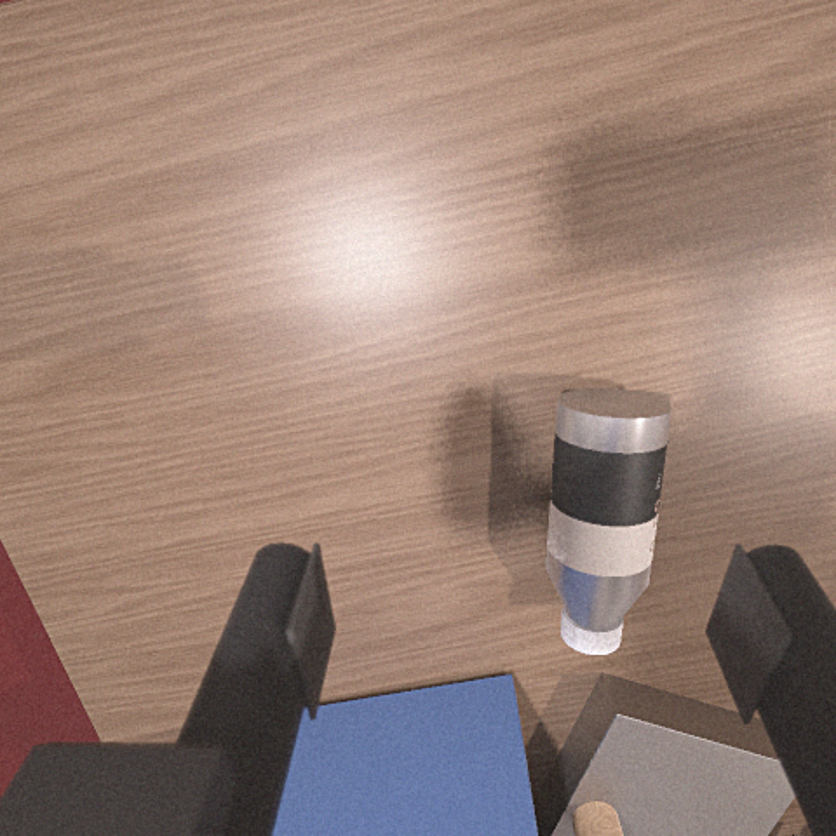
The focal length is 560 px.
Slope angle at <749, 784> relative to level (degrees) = 0°
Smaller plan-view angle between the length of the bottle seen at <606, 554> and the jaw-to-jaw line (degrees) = 89°
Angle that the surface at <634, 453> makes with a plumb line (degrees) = 81°
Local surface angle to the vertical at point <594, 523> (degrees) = 67°
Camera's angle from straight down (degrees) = 17°
